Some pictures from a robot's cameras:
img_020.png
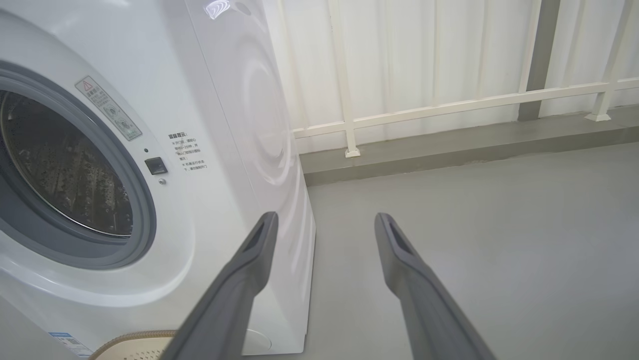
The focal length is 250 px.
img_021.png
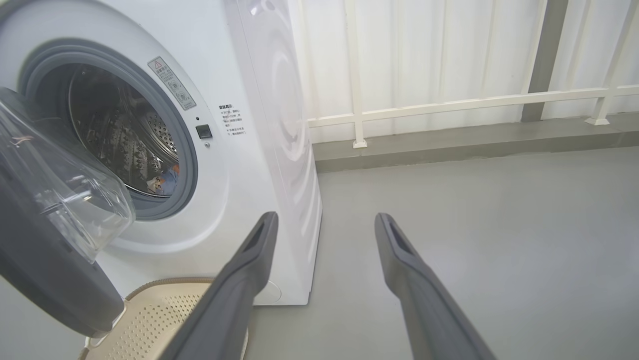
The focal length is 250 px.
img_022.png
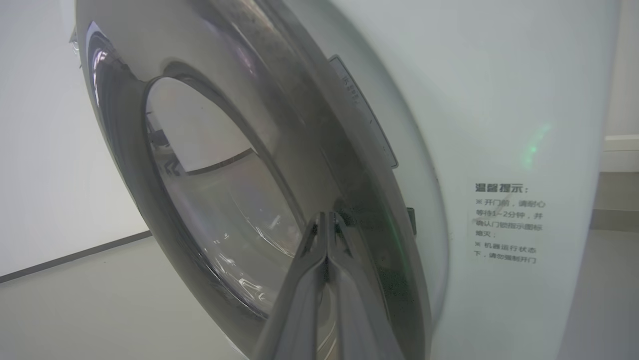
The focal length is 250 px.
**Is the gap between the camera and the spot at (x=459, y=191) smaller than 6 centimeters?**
No.

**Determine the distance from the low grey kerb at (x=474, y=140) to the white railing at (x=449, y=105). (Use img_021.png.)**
Roughly 21.2 centimeters.

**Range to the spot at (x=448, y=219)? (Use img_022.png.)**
Roughly 15.8 centimeters.

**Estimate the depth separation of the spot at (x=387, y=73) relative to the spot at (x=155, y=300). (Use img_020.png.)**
Roughly 68.2 centimeters.

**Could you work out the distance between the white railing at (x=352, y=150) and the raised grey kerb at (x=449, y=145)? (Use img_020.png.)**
Roughly 45.8 centimeters.

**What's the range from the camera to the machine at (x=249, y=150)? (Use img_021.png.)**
Roughly 40.0 centimeters.

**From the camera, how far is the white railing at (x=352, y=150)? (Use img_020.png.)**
Roughly 123.7 centimeters.

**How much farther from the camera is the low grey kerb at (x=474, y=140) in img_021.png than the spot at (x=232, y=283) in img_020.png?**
111.4 centimeters.

